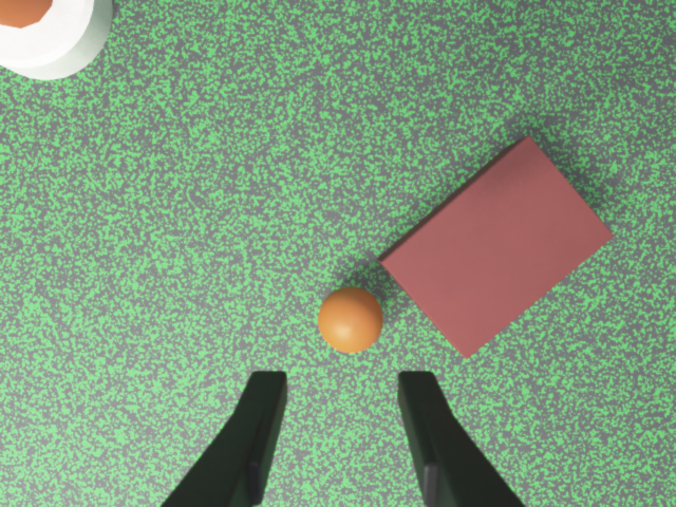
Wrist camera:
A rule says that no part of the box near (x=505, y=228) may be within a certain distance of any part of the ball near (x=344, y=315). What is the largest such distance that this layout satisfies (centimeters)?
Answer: 1.7
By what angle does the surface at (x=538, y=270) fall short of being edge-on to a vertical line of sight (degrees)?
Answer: 90
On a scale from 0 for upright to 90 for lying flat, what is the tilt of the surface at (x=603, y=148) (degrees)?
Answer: 90
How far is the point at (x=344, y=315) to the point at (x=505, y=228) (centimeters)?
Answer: 10.3
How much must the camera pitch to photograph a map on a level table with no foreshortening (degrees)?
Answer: 3
